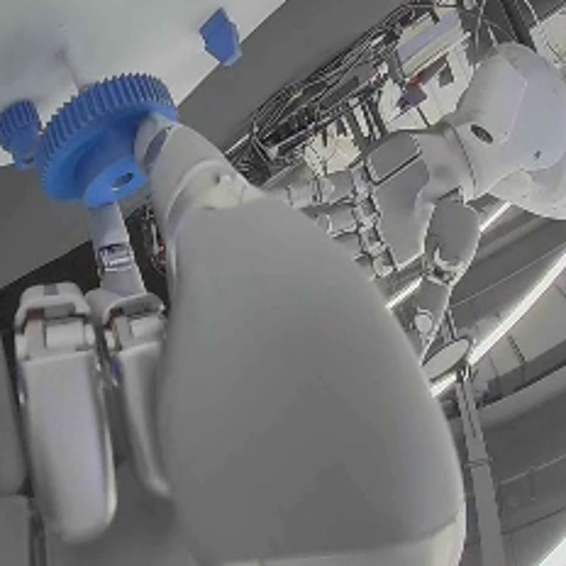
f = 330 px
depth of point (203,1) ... 0.147 m
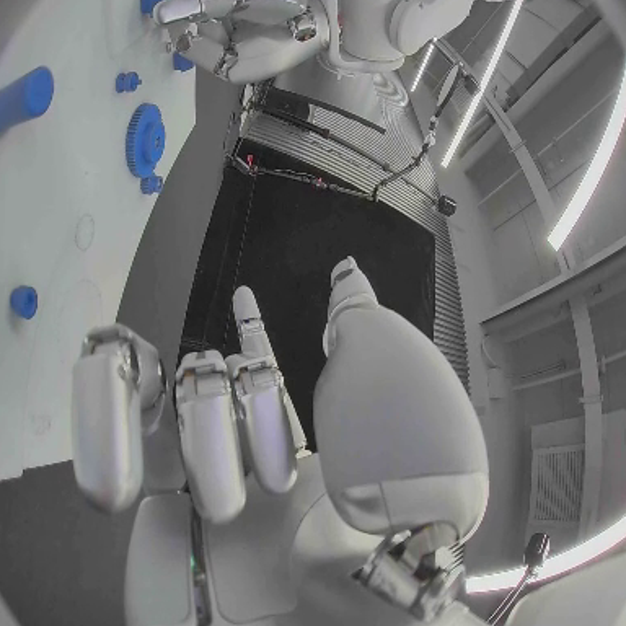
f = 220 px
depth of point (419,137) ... 2.358 m
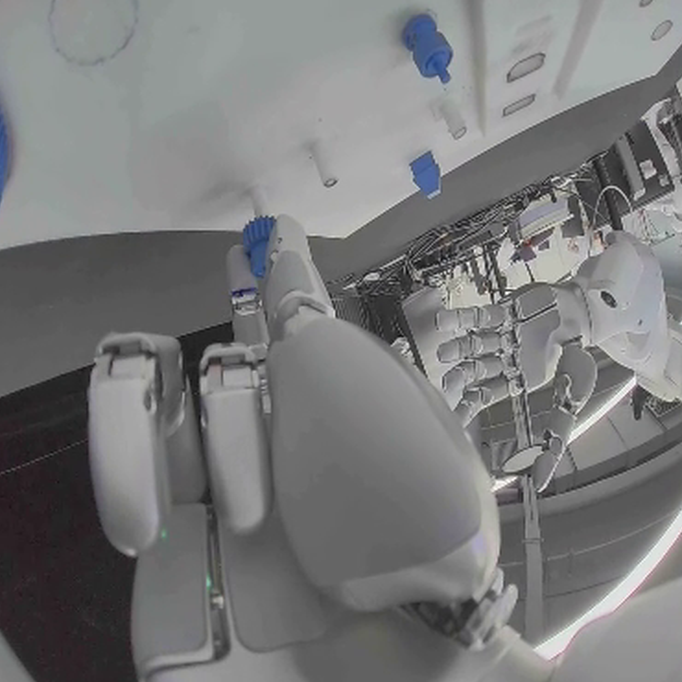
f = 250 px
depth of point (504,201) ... 0.440 m
